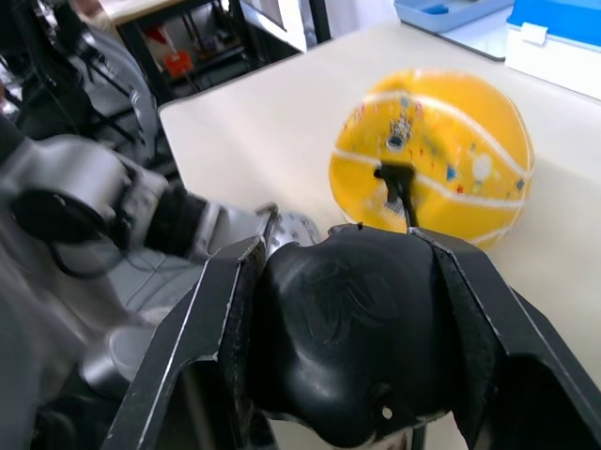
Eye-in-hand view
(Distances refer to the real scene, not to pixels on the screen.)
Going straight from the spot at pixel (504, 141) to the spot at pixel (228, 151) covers 42.5 centimeters.
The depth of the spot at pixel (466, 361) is 6.6 centimeters.
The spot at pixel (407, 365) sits 6.4 centimeters from the camera.
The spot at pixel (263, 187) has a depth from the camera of 50.6 centimeters.
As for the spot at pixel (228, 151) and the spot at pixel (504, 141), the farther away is the spot at pixel (228, 151).
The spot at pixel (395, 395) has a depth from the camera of 6.2 centimeters.
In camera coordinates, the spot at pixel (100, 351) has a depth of 42.5 centimeters.
